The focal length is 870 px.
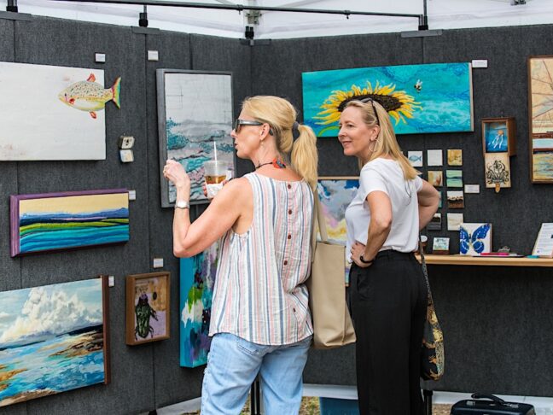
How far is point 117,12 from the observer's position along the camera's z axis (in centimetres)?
498

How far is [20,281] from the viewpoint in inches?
168

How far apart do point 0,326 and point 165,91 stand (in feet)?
5.39

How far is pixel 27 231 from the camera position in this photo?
424 centimetres

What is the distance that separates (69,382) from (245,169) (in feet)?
6.00

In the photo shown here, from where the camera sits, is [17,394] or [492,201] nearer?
[17,394]

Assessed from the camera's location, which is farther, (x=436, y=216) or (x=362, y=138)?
(x=436, y=216)

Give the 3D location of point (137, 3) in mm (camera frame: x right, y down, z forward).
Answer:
(-689, -1012, 4308)

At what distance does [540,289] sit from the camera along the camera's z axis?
523 cm

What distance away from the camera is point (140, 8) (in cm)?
507

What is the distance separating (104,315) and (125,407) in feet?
1.94

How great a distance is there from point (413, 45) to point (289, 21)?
3.03ft

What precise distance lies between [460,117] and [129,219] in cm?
207

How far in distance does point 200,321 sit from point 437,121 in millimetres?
1875

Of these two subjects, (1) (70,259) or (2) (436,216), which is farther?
(2) (436,216)

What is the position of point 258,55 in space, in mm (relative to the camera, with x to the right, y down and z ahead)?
(-120, -997, 5686)

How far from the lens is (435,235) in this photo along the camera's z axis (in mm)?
5390

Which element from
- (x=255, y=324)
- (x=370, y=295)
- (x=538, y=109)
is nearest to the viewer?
(x=255, y=324)

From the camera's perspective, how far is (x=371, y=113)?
3668 mm

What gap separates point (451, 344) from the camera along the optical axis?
5427 mm

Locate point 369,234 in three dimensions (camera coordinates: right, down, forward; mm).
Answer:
(370, 106, 3451)

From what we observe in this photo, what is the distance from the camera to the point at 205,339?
523 cm

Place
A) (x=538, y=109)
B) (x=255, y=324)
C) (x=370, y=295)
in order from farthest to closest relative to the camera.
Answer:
(x=538, y=109), (x=370, y=295), (x=255, y=324)
